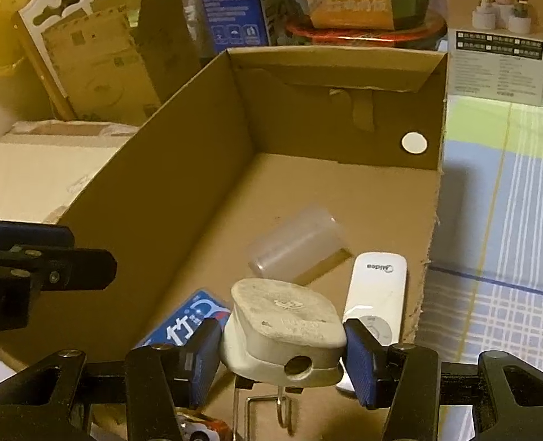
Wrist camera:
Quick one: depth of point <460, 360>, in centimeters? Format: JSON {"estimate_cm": 26.1}
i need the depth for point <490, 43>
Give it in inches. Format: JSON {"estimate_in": 16.4}
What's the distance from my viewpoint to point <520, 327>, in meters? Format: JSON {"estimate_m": 0.266}
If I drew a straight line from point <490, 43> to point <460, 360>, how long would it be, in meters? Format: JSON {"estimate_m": 0.366}
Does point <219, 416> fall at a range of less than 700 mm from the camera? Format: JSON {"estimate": true}
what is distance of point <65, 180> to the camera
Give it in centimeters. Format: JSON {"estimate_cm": 105.7}
